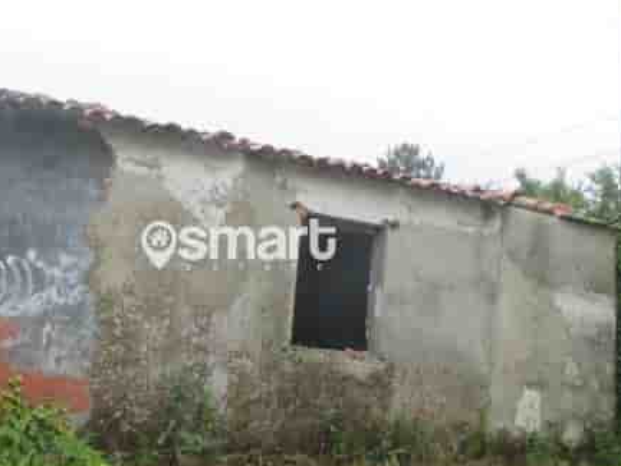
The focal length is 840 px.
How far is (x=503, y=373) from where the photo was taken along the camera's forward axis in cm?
926

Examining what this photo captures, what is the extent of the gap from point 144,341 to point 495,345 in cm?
395

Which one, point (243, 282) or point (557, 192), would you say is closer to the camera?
point (243, 282)

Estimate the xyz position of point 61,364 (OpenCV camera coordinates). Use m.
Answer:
(-2.13, 1.12, 7.00)

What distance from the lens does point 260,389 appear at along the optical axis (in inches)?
311

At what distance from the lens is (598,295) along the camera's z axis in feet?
33.3

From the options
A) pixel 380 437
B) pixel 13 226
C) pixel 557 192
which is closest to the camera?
pixel 13 226

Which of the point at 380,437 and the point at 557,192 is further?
the point at 557,192

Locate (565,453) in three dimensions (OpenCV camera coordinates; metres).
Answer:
(2.80, 2.44, 9.50)

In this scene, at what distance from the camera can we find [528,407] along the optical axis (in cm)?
938

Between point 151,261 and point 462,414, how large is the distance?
373cm

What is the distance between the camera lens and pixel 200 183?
25.8ft

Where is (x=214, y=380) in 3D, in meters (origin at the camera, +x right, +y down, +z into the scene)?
(-0.88, 1.36, 7.68)

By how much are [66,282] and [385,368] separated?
11.0 ft

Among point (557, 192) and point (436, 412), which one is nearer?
point (436, 412)

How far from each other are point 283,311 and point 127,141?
2214 mm

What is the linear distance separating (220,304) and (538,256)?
3.91m

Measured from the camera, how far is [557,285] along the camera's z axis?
9792mm

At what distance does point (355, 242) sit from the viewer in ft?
35.6

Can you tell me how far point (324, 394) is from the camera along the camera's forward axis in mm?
8200

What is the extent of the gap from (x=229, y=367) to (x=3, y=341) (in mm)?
2076

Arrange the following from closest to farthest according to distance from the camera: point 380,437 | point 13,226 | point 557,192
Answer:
1. point 13,226
2. point 380,437
3. point 557,192

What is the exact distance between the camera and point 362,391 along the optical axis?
8.41 m
